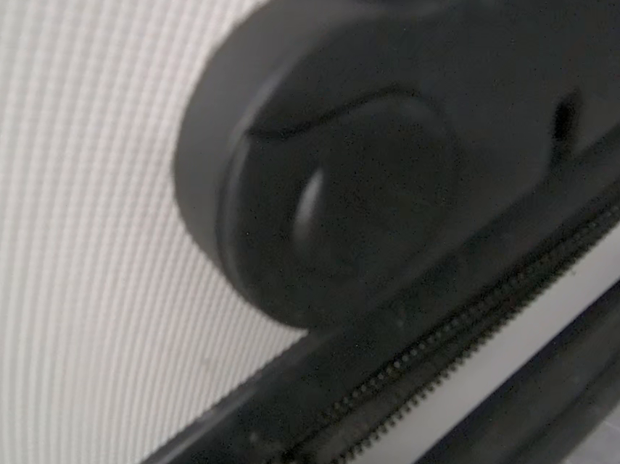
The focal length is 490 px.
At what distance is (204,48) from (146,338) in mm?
36

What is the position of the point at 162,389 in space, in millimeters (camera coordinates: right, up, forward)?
(-23, -23, 73)

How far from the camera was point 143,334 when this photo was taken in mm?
65

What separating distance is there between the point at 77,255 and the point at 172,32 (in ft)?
0.09

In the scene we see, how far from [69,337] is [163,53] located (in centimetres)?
3.4

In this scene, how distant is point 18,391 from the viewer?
0.06 metres

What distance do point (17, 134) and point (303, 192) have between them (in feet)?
0.10

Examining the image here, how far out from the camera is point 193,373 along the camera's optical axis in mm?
75

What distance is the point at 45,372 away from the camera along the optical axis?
5.9cm

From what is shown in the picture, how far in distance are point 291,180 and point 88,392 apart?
0.04 meters

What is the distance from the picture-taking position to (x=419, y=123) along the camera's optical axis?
6.3 centimetres

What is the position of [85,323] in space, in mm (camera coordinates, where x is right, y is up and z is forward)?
(-29, -11, 59)

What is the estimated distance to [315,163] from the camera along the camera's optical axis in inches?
2.27

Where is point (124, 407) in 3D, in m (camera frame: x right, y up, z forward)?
(-0.028, -0.025, 0.069)

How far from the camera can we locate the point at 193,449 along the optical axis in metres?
0.08

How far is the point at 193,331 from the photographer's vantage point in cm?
7.0

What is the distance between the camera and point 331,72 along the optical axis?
5.5 cm
